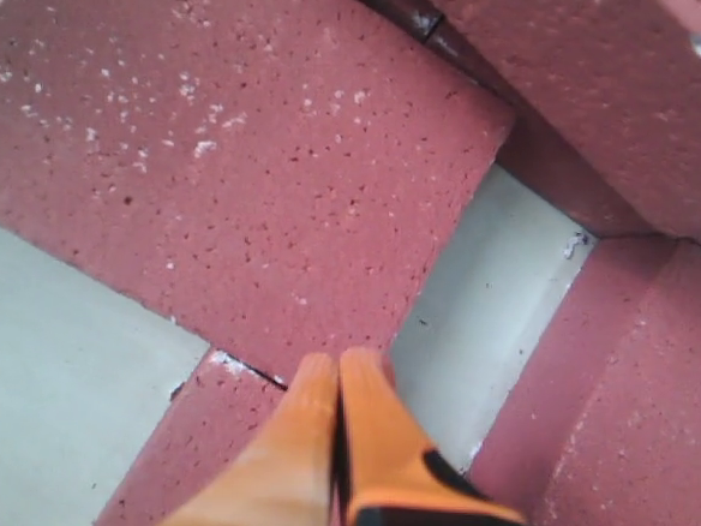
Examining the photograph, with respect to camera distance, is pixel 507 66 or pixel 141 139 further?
pixel 141 139

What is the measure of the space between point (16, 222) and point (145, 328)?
0.216ft

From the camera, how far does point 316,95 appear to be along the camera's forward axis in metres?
0.187

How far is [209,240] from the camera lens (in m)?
0.180

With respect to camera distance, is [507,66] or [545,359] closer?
[507,66]

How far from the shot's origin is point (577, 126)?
14.1cm

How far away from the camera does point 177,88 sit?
178 mm

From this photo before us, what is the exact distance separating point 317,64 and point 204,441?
0.396 ft

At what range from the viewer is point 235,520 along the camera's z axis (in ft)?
0.211

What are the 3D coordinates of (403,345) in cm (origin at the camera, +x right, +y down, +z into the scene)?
(2.1, 3.3, 23.8)

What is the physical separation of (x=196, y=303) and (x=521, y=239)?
0.139 meters

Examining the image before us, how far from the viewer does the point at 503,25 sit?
0.130 m

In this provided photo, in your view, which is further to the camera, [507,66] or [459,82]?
[459,82]

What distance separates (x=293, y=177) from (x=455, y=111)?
5.9 cm

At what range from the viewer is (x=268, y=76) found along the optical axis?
0.184 metres

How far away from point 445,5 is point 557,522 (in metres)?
0.164

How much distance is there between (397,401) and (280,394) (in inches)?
3.58

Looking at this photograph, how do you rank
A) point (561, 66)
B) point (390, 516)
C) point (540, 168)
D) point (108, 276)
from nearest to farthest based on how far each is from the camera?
point (390, 516) < point (561, 66) < point (108, 276) < point (540, 168)

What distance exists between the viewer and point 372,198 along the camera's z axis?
0.190m

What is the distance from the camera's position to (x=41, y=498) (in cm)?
21.3

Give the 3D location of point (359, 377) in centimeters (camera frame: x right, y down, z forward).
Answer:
(0.2, 2.0, 10.4)

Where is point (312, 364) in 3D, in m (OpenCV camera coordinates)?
(-0.007, 0.019, 0.109)

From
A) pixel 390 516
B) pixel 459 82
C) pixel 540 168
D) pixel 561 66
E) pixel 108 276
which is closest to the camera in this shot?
pixel 390 516
